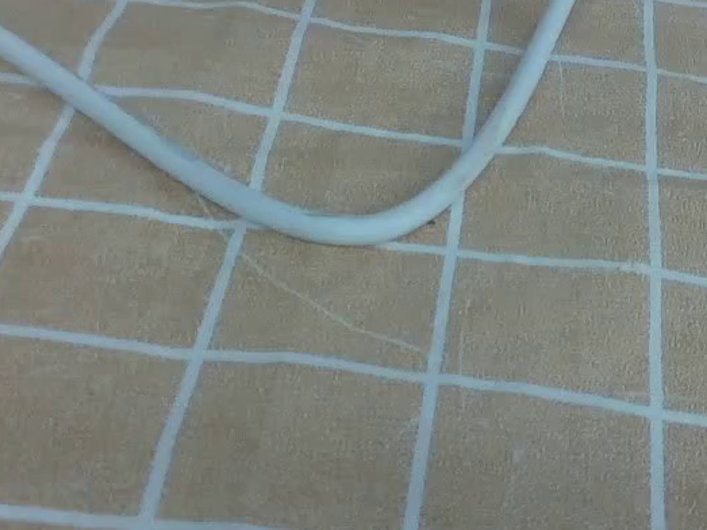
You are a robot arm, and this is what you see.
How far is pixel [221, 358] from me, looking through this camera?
~25.7cm
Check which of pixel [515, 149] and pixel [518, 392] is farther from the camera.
Pixel [515, 149]
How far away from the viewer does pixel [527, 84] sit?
~31.6cm
